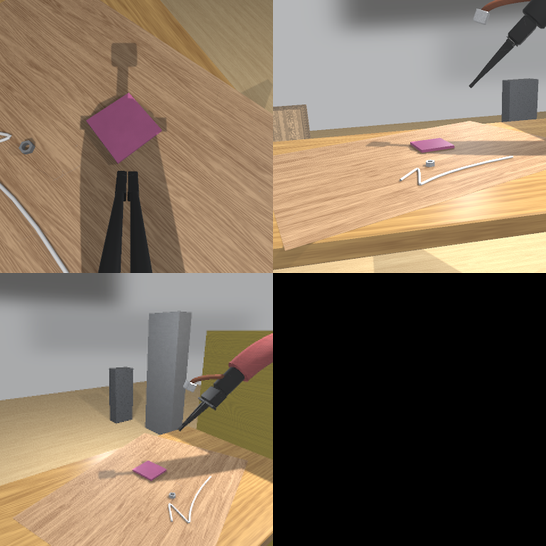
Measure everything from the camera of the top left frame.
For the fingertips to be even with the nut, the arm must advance 131 mm.
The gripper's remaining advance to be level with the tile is 150 mm.
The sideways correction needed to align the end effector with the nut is 144 mm left.
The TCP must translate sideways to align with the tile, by 8 mm left.
